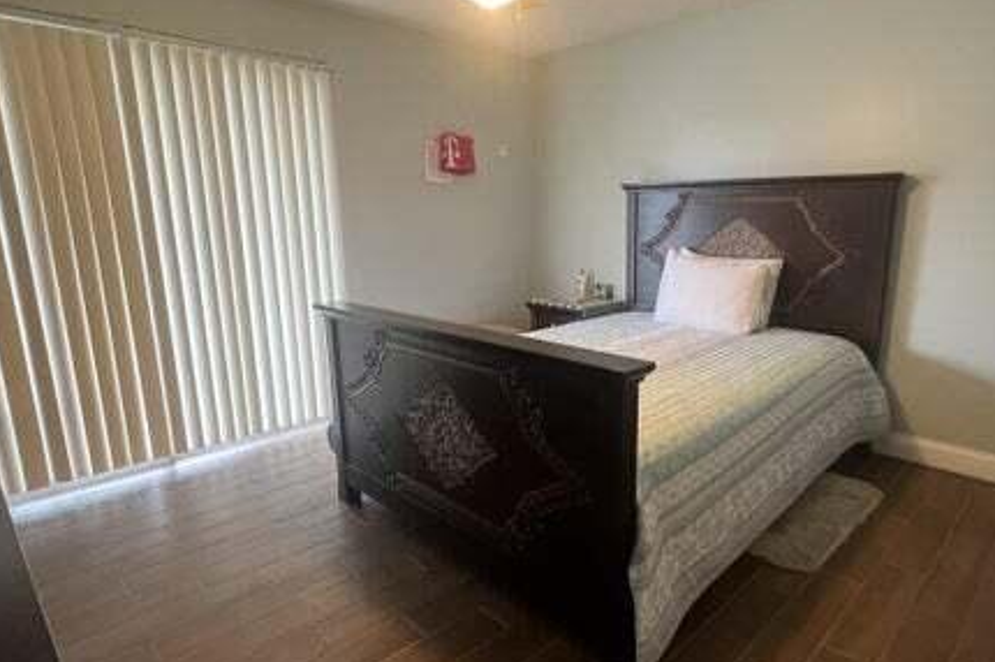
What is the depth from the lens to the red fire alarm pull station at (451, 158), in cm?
366.7
